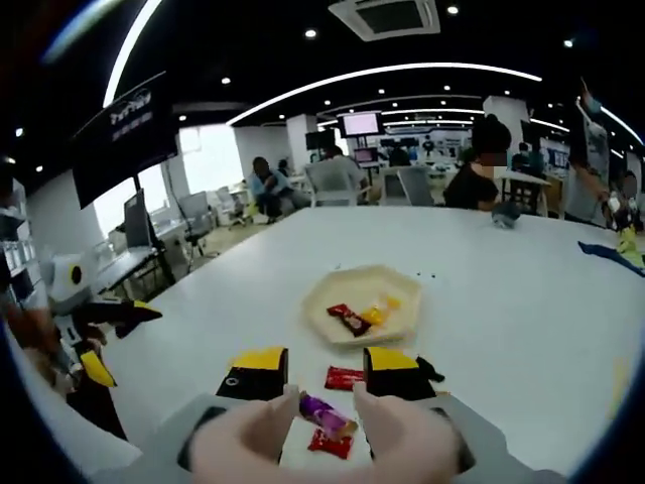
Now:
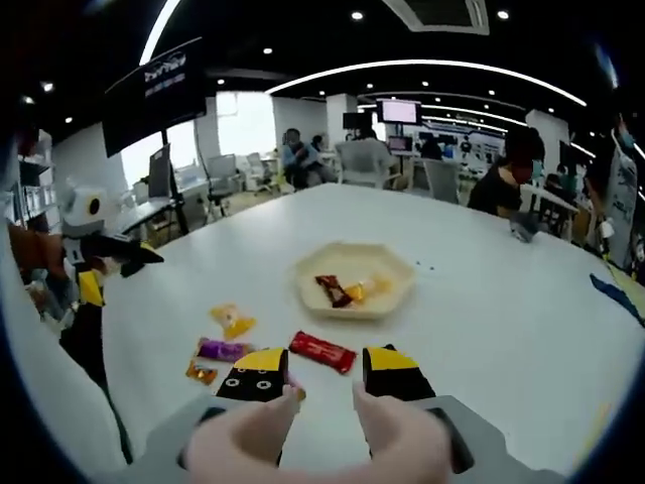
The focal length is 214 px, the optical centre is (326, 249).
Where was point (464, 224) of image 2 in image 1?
[448, 225]
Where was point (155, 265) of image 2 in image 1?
[153, 322]
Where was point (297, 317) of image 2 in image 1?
[322, 352]
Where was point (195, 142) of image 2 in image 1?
[165, 183]
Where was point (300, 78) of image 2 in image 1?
[260, 104]
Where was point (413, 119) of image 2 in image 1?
[375, 129]
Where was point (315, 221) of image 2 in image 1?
[306, 250]
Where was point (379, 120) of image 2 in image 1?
[342, 136]
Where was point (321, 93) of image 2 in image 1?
[281, 116]
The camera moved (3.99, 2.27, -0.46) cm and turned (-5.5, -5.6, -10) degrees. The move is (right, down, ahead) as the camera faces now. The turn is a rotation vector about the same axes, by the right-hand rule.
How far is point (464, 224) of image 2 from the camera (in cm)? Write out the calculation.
In image 1: (448, 225)
Lens distortion: too large to triangulate
Depth ≈ 61.3 cm
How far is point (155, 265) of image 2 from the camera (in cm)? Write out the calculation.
In image 1: (153, 322)
Lens distortion: too large to triangulate
Depth ≈ 46.4 cm
